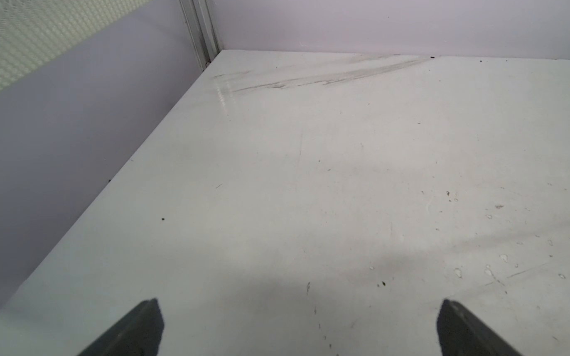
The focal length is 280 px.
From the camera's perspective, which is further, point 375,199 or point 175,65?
point 175,65

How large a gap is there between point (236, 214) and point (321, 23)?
303 mm

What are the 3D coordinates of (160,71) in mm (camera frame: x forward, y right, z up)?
(369, -161, 130)

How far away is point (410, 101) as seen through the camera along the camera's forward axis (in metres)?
0.29

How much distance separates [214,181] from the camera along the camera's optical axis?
0.26 meters

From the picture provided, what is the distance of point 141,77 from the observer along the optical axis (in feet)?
1.12

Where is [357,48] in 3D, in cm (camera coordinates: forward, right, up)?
(40.3, 10.9, 18.1)

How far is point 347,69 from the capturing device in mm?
353

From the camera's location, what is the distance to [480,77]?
305 millimetres

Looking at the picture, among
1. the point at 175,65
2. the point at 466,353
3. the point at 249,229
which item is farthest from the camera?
the point at 175,65

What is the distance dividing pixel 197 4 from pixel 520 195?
446 mm

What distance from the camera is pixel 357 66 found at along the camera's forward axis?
354 millimetres

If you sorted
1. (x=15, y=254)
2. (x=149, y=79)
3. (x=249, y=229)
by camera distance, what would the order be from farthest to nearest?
(x=149, y=79) → (x=15, y=254) → (x=249, y=229)

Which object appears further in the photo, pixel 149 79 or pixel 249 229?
pixel 149 79

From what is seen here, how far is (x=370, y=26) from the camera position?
37.7 cm

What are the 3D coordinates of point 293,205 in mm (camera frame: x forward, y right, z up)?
(228, 7, -21)

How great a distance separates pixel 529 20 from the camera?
1.030 ft

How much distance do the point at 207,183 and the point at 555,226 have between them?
26.8 centimetres

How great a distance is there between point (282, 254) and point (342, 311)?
2.11 inches

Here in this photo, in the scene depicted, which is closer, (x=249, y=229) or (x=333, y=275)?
(x=333, y=275)

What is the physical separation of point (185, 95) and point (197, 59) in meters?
0.11

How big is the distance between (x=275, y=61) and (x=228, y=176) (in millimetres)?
206

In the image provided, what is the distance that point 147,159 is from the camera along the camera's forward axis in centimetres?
29.0
